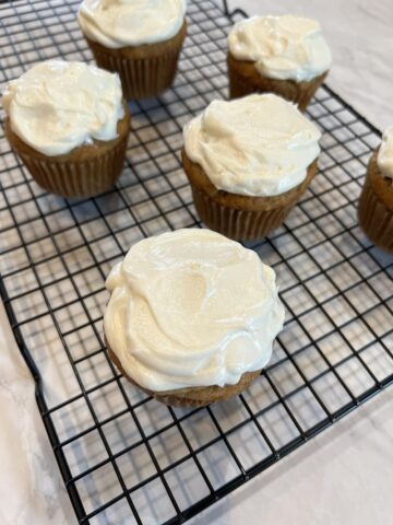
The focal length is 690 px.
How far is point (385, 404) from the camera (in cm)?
31.3
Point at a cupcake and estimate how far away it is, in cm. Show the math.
Pixel: (191, 317)
Opposite edges: (104, 324), (283, 308)
Span in the image = √((283 − 104)² + (324 − 308)²) = 180 px
True span ≈ 7.0 cm
Distance = focal length × true span ÷ span in the image = 690 × 7.0 ÷ 180 = 26.8 cm
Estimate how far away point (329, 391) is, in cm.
31.2
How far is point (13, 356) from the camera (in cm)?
31.7
